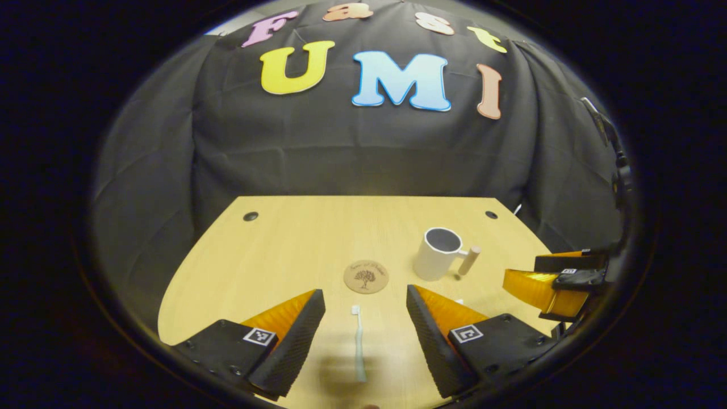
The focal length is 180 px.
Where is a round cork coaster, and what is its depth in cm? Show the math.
Location: (364, 274)
Edge pixels: (343, 276), (388, 276)
Span in the image = 388 - 343 = 45 px
True span ≈ 10.3 cm
Distance = focal length · true span / span in the image = 180 · 10.3 / 45 = 41.2 cm
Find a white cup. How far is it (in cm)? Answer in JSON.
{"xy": [435, 260], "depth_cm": 33.5}
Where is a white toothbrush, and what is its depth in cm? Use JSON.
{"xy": [356, 307], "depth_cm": 32.1}
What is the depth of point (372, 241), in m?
0.50
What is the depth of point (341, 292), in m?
0.35
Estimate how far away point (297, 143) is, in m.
0.68
